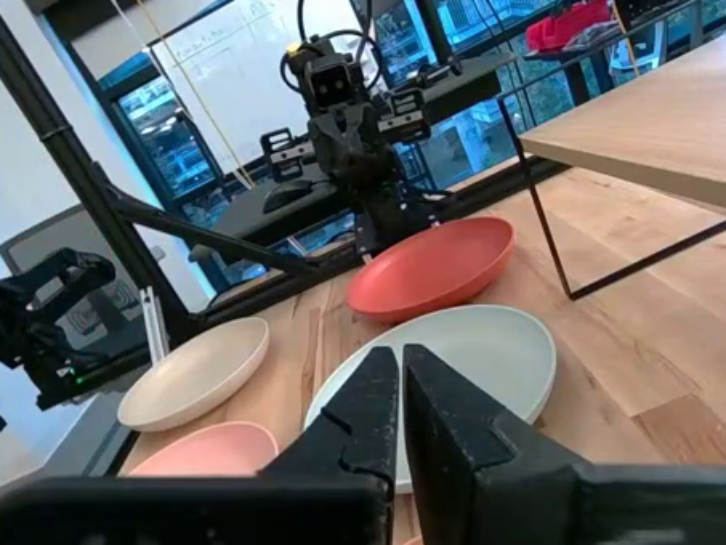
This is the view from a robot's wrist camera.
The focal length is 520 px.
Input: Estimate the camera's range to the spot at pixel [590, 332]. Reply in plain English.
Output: The spot at pixel [590, 332] appears at a camera distance of 39.5 centimetres.
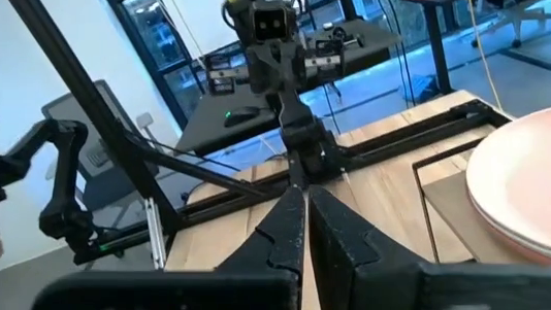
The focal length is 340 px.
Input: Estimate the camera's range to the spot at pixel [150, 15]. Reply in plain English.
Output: The spot at pixel [150, 15] appears at a camera distance of 317.4 centimetres.
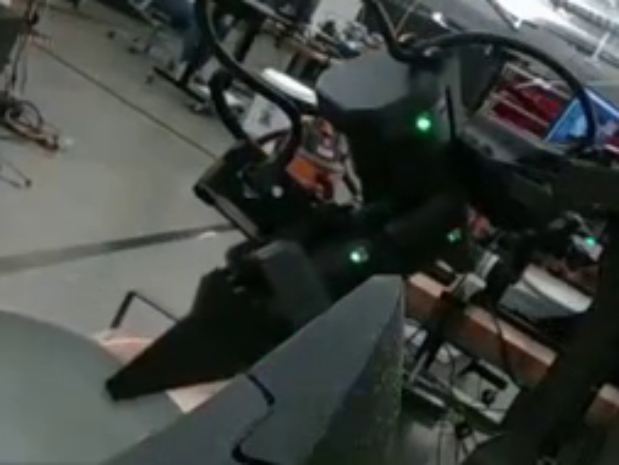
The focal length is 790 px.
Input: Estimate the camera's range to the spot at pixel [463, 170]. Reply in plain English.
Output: The spot at pixel [463, 170] appears at a camera distance of 44.5 centimetres.
